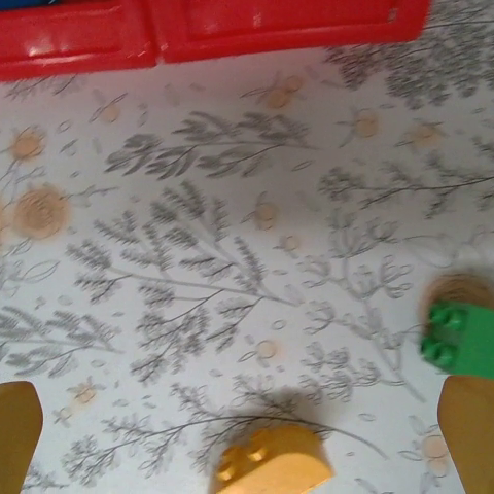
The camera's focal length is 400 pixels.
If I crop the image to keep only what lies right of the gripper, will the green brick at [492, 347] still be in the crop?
Yes.
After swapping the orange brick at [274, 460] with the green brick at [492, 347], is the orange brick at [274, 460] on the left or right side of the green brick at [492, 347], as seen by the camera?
Right.
